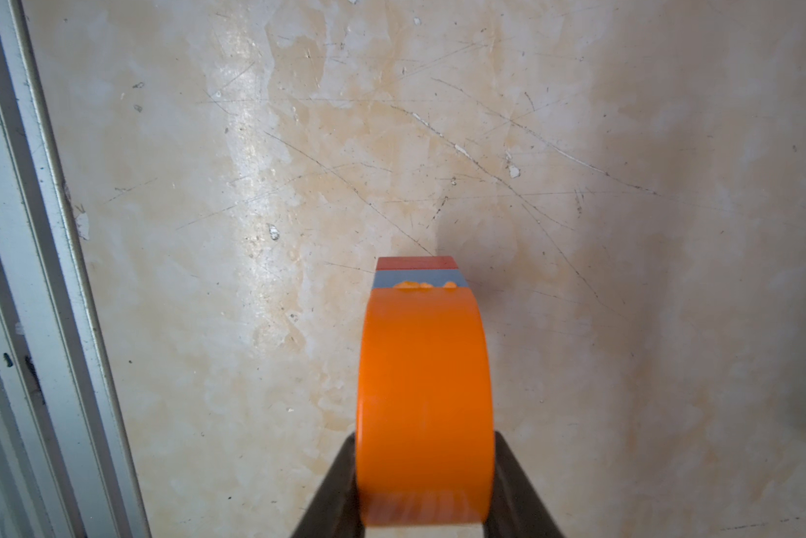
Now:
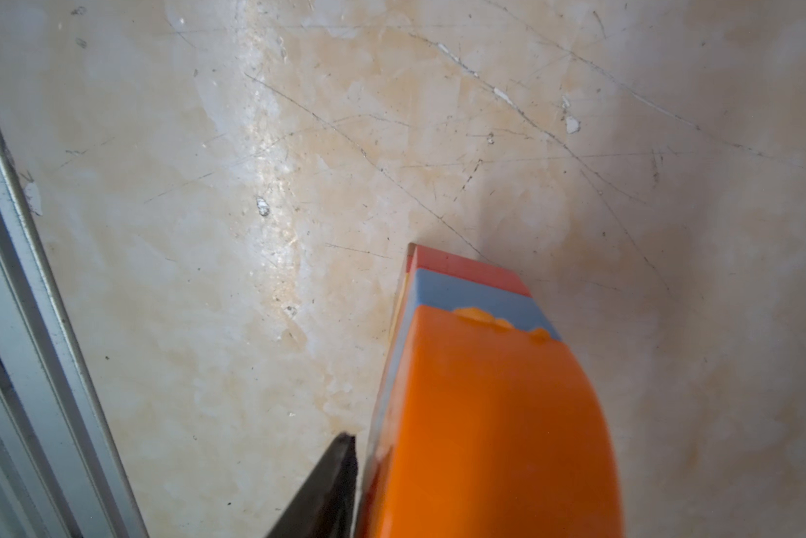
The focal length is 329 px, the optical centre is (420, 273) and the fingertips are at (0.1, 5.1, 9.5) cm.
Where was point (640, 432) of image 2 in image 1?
[586, 419]
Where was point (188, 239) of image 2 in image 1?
[210, 258]
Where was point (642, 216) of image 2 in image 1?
[571, 239]
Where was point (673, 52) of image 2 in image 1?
[585, 120]
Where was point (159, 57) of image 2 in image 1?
[198, 119]
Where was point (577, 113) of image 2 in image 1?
[517, 163]
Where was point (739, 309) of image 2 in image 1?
[654, 312]
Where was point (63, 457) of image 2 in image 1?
[78, 456]
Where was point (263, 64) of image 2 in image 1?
[280, 125]
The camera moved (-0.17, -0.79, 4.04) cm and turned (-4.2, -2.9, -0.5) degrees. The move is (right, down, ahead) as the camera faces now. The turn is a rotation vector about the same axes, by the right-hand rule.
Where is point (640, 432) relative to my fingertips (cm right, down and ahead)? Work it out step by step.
Match in image 1: (586, 419)
Lens distortion: small
Without the rotation = (586, 419) rotated by (4.2, 2.9, 0.5) degrees = (601, 396)
Shift in x = 601 - 640 = -39 px
Pixels from centre = 601 - 420 = 181 px
Depth = (focal length · move right - pixels from centre · move ahead) / shift = (329 · (-0.17) - 181 · 4.04) / (-39) = (-55.93 - 731.24) / (-39) = -787.17 / (-39) = 20.2 cm
Right of the camera ≈ 13.5 cm
Down from the camera ≈ 9.1 cm
From the fingertips = (right, down, depth) - fingertips = (13.5, 9.1, 20.2) - (0.1, 5.1, 9.5) = (13.4, 4.0, 10.7) cm
Between the fingers? no
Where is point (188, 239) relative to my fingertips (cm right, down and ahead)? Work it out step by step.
Match in image 1: (210, 258)
Lens distortion: small
Without the rotation = (210, 258) rotated by (4.2, 2.9, 0.5) degrees = (232, 233)
Shift in x = 232 - 188 = 44 px
Pixels from centre = 232 - 420 = -188 px
Depth = (focal length · move right - pixels from centre · move ahead) / shift = (329 · (-0.17) - (-188) · 4.04) / 44 = (-55.93 - (-759.52)) / 44 = 703.59 / 44 = 16.0 cm
Right of the camera = (x - centre x) · depth / focal length = (188 - 420) · 16.0 / 329 = -11.3 cm
Down from the camera = (y - centre y) · depth / focal length = (239 - 273) · 16.0 / 329 = -1.7 cm
From the fingertips = (right, down, depth) - fingertips = (-11.3, -1.7, 16.0) - (0.1, 5.1, 9.5) = (-11.4, -6.8, 6.5) cm
Between the fingers? no
